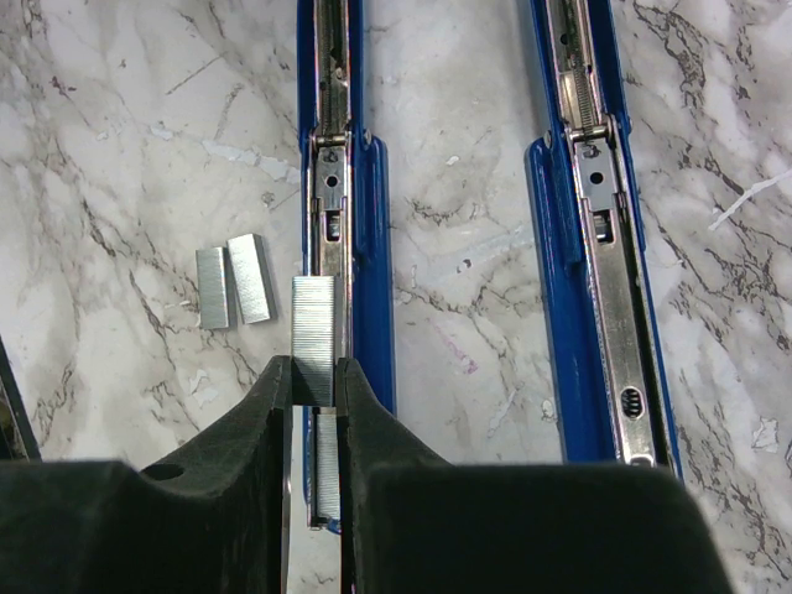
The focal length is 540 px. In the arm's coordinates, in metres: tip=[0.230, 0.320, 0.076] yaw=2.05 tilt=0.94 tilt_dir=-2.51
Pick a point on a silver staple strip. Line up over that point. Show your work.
Silver staple strip: at (312, 287)
Spot straight below the gripper: (361, 356)
Error right in the picture ≈ -0.002 m
Error up in the picture ≈ 0.022 m
Picture right, in the arm's axes = (cos(yaw), sin(yaw)) = (cos(2.05), sin(2.05)) = (-0.461, 0.887)
Picture up, in the arm's axes = (-sin(yaw), cos(yaw)) = (-0.887, -0.461)
Move = error right × picture right + error up × picture up = -0.002 × (-0.461, 0.887) + 0.022 × (-0.887, -0.461) = (-0.019, -0.012) m
Target = tip + move = (0.230, 0.320) + (-0.019, -0.012) = (0.211, 0.308) m
Distance to move = √((-0.019)² + (-0.012)²) = 0.022 m
Lined up before the move (within 0.02 m)? 0.022 ≥ 0.02, so no
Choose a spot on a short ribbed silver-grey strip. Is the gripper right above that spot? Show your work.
Short ribbed silver-grey strip: at (214, 279)
Spot straight below the gripper: (361, 356)
Error right in the picture ≈ -0.059 m
Error up in the picture ≈ 0.032 m
Picture right, in the arm's axes = (cos(yaw), sin(yaw)) = (cos(2.05), sin(2.05)) = (-0.461, 0.887)
Picture up, in the arm's axes = (-sin(yaw), cos(yaw)) = (-0.887, -0.461)
Move = error right × picture right + error up × picture up = -0.059 × (-0.461, 0.887) + 0.032 × (-0.887, -0.461) = (-0.001, -0.067) m
Target = tip + move = (0.230, 0.320) + (-0.001, -0.067) = (0.229, 0.253) m
Distance to move = √((-0.001)² + (-0.067)²) = 0.067 m
Lined up (within 0.02 m)? 0.067 ≥ 0.02, so no
